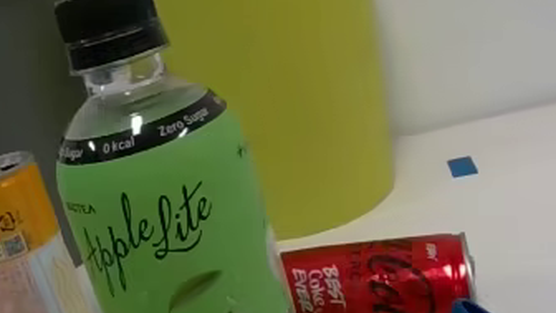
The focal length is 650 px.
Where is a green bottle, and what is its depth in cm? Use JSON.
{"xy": [167, 211], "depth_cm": 18.5}
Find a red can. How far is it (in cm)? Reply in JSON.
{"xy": [412, 292], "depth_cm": 30.0}
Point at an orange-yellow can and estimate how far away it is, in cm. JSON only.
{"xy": [5, 222], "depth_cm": 33.8}
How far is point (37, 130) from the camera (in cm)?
51.3
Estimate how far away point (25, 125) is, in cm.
50.8
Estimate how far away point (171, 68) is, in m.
0.461
